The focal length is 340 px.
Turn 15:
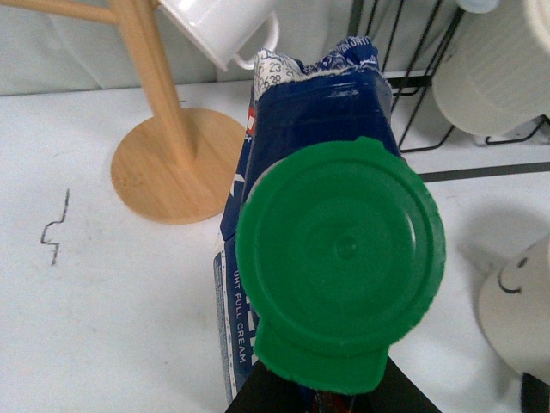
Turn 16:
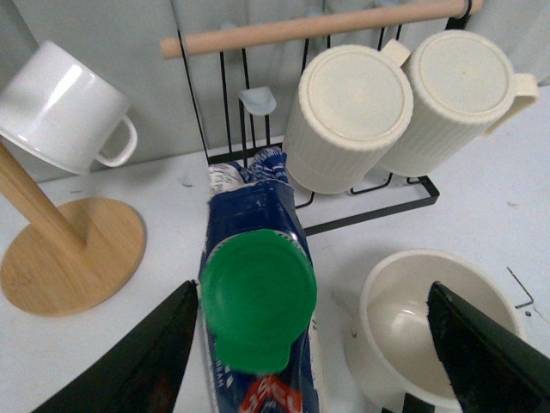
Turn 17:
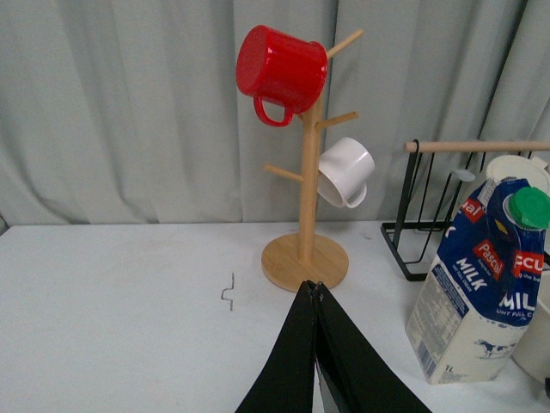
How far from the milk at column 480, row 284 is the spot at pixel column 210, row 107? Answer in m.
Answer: 0.374
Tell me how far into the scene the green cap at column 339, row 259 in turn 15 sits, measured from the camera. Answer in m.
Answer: 0.058
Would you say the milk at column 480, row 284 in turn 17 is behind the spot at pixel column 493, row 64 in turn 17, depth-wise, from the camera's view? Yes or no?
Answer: No
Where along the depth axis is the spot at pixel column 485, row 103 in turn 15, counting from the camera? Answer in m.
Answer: 0.222
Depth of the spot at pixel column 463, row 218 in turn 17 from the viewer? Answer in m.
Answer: 0.327
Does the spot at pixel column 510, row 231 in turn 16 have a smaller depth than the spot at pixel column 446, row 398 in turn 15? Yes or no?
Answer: No
